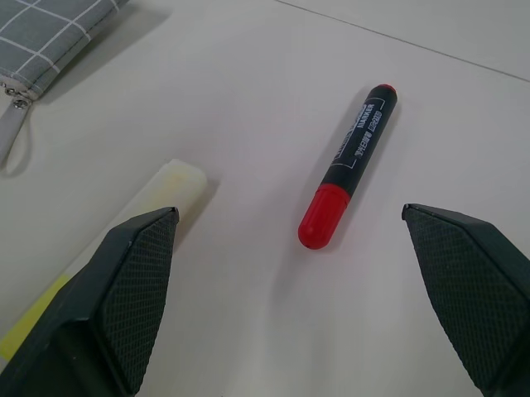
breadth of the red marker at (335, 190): 0.7 inches
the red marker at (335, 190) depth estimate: 6.9 inches
